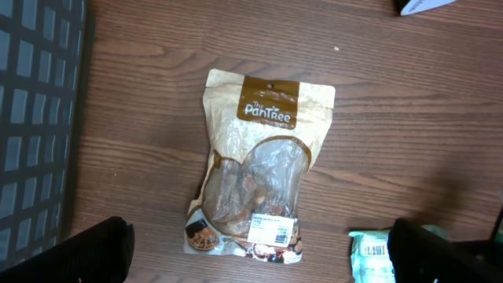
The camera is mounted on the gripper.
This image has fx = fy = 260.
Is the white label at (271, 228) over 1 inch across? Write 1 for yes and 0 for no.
1
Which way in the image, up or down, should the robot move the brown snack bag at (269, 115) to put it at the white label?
down
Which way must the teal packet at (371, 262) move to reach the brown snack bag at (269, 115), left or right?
left
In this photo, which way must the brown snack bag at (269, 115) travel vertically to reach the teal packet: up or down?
down
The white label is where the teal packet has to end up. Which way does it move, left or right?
left
